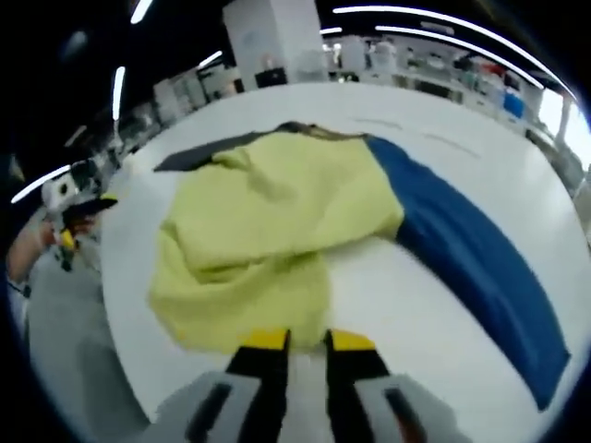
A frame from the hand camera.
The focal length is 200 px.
3D dist the spot at pixel (229,285) to the spot at pixel (382,286): 11.8 centimetres
range the spot at pixel (403,344) to the spot at pixel (372,329): 2.6 centimetres
the spot at pixel (163,148)/the spot at pixel (333,308) closer to camera: the spot at pixel (333,308)
the spot at pixel (303,345) observed depth: 11.5 centimetres
distance from the spot at pixel (333,308) to the spot at pixel (303,345): 3.5 centimetres
